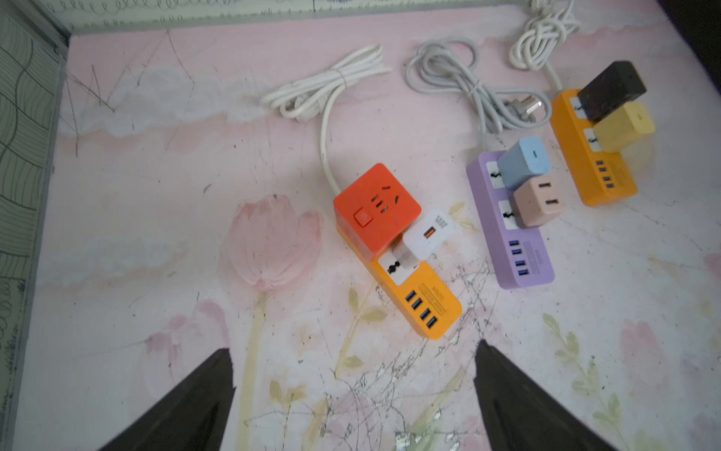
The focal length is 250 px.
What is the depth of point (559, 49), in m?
0.422
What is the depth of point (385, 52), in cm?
39.1
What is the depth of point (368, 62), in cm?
35.0
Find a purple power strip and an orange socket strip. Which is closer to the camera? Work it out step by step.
Purple power strip: at (519, 256), depth ≈ 28.3 cm
Orange socket strip: at (599, 170), depth ≈ 32.9 cm
Depths: 28.3 < 32.9
Closer: purple power strip
